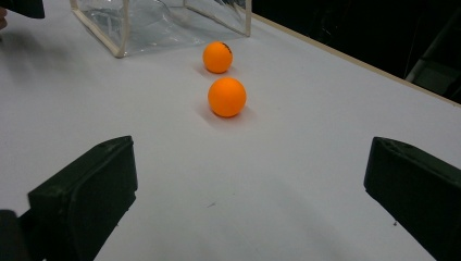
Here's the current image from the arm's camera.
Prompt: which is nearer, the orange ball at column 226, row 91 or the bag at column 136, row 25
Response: the orange ball

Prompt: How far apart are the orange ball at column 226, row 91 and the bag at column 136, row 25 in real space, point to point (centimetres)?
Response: 28.0 cm

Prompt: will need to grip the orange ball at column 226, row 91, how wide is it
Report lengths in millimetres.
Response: 38 mm

